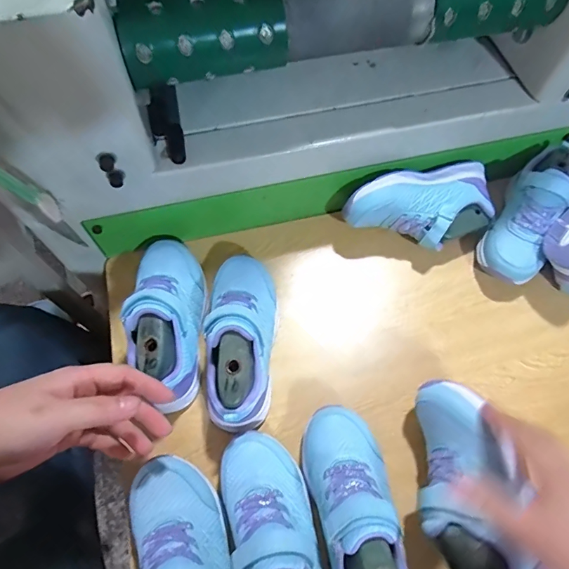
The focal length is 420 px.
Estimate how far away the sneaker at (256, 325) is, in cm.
44.3
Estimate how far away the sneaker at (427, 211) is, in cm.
51.4
